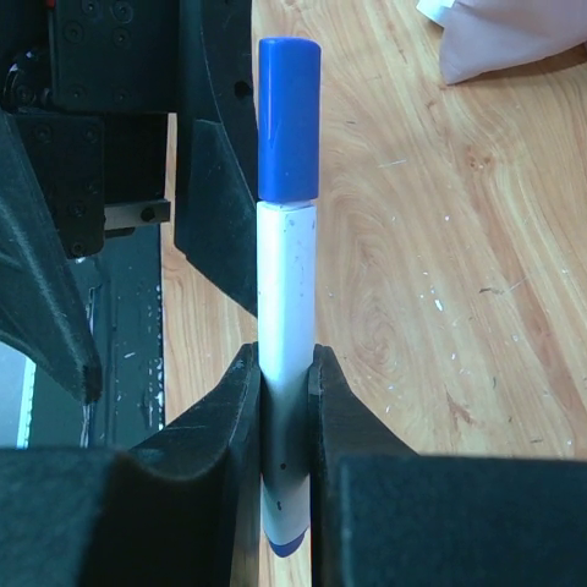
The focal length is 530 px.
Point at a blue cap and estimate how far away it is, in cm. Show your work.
Position in the image: (290, 55)
Endpoints: (288, 202), (290, 38)
Size in the image = √((290 - 288)² + (202 - 38)²) = 164 px
True size ≈ 3.0 cm
Depth = focal length · true size / size in the image = 530 · 3.0 / 164 = 9.7 cm
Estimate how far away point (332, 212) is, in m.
0.421
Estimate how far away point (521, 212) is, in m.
0.372
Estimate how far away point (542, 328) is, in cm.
33.1
